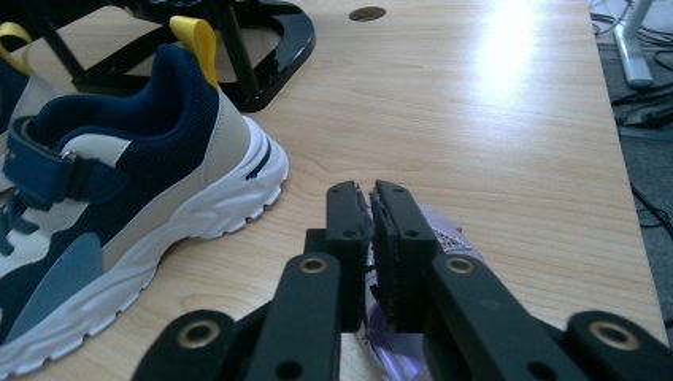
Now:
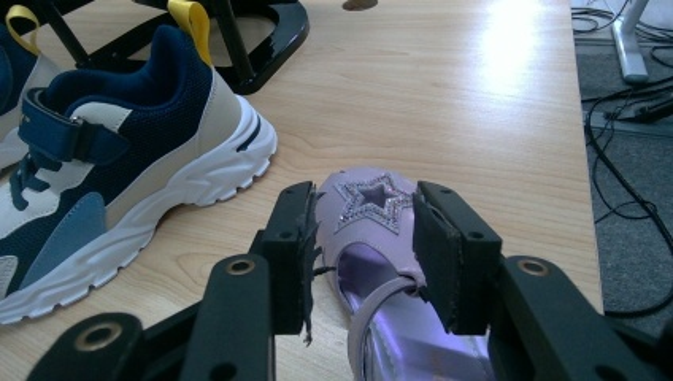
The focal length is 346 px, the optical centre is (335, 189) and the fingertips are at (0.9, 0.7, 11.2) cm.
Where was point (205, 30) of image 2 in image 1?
[211, 50]
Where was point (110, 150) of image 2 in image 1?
[107, 186]
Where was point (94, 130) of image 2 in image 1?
[89, 166]
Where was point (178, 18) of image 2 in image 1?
[181, 36]
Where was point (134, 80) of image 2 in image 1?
[133, 104]
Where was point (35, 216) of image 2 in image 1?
[23, 262]
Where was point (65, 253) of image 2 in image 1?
[57, 301]
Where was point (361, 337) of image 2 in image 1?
out of view
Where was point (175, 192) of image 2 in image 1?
[179, 227]
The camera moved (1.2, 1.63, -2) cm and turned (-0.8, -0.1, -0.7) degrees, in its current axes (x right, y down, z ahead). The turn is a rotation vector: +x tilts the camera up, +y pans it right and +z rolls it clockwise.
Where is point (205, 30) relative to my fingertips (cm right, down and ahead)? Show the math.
Same point in image 1: (211, 50)
Lens distortion: small
Corrected for the turn = (211, 50) rotated by (0.8, 0.1, 0.7) degrees = (213, 43)
Disparity in y = 43 - 30 = 13 px
Pixels from centre = 43 - 189 = -146 px
Depth = (focal length * move down - pixels from centre * move ahead) / disparity = (346 * 1.63 - (-146) * (-2)) / 13 = (563.98 - 292) / 13 = 271.98 / 13 = 20.9 cm
Right of the camera = (x - centre x) * depth / focal length = (205 - 335) * 20.9 / 346 = -7.9 cm
Down from the camera = (y - centre y) * depth / focal length = (30 - 189) * 20.9 / 346 = -9.6 cm
From the fingertips = (right, down, depth) - fingertips = (-7.9, -9.6, 20.9) - (0.9, 0.7, 11.2) = (-8.8, -10.3, 9.7) cm
If I closed now, would that point be between the fingertips? no
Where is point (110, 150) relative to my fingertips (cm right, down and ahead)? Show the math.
Same point in image 1: (107, 186)
Lens distortion: small
Corrected for the turn = (107, 186) rotated by (0.8, 0.1, 0.7) degrees = (108, 178)
Disparity in y = 178 - 150 = 28 px
Pixels from centre = 178 - 189 = -11 px
Depth = (focal length * move down - pixels from centre * move ahead) / disparity = (346 * 1.63 - (-11) * (-2)) / 28 = (563.98 - 22) / 28 = 541.98 / 28 = 19.4 cm
Right of the camera ~ -12.8 cm
Down from the camera ~ -2.2 cm
From the fingertips = (right, down, depth) - fingertips = (-12.8, -2.2, 19.4) - (0.9, 0.7, 11.2) = (-13.7, -2.9, 8.2) cm
If I closed now, would that point be between the fingertips? no
